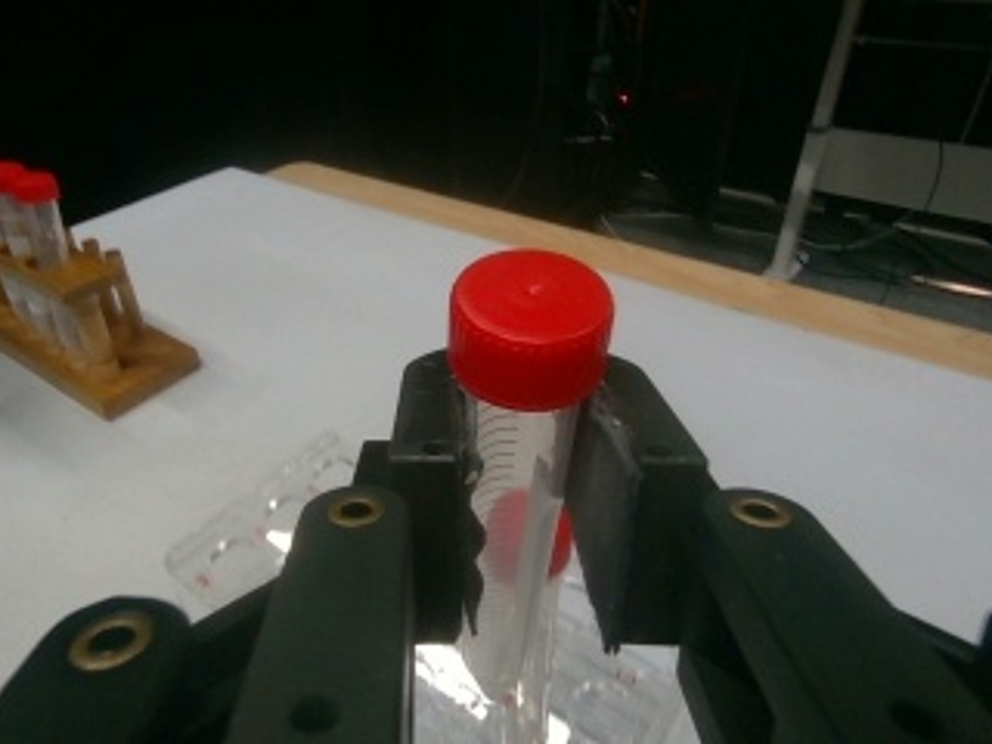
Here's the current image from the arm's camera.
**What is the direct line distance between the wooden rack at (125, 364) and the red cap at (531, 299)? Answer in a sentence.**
The 3D distance between the wooden rack at (125, 364) and the red cap at (531, 299) comes to 39.7 cm.

